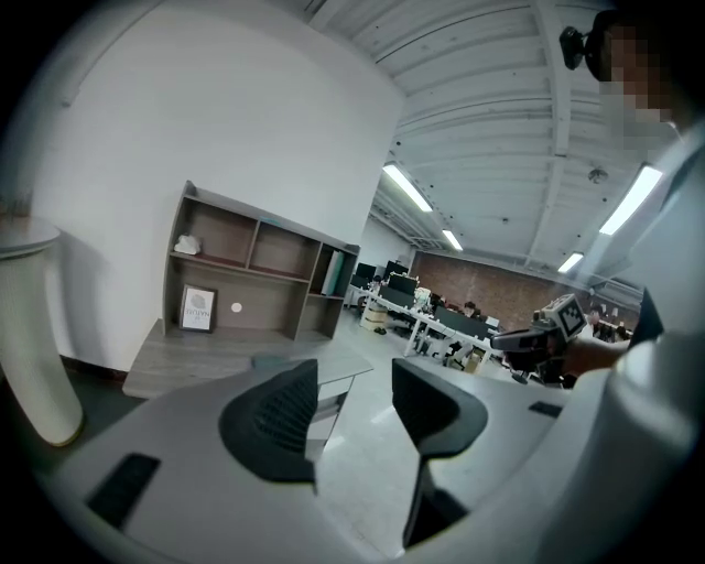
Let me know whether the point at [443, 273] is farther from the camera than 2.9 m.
yes
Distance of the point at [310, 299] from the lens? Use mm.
993 mm
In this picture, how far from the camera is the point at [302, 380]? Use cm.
7.6 cm
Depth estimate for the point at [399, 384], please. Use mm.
85 mm
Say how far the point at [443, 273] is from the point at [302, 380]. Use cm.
604.4 cm
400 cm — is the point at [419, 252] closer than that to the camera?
no
